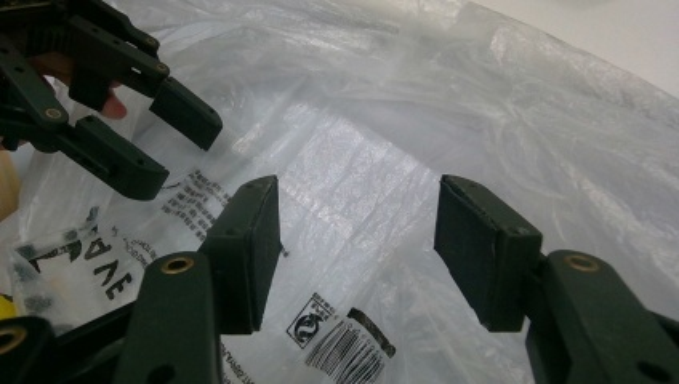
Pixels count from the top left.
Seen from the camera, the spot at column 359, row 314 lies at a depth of 150mm.
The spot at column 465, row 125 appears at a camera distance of 175mm.
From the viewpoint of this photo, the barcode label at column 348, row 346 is 145mm away.
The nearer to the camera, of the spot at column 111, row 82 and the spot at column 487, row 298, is the spot at column 487, row 298.
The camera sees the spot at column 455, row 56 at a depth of 197mm.
